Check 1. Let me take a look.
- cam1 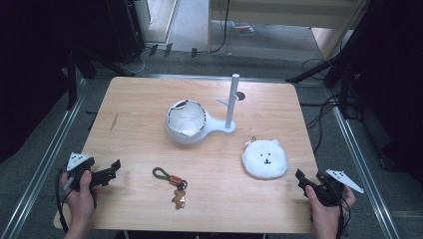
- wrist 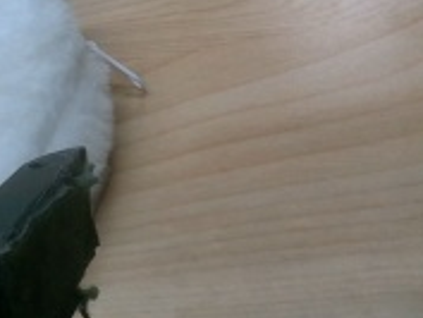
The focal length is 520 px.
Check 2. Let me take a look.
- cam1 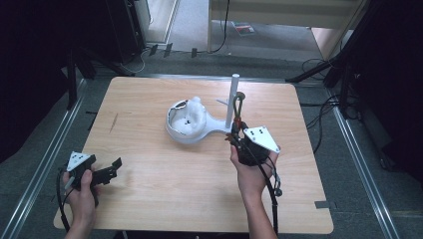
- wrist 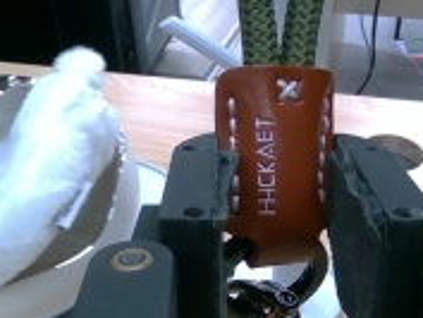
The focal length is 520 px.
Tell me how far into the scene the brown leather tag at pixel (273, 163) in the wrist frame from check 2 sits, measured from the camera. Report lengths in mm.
Roughly 92 millimeters

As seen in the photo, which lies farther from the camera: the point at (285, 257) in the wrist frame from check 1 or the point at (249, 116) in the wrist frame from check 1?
The point at (249, 116) in the wrist frame from check 1

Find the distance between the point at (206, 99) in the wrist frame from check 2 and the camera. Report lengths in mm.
Roughly 481 millimeters

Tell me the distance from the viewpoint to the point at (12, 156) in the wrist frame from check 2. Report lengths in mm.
Roughly 211 millimeters

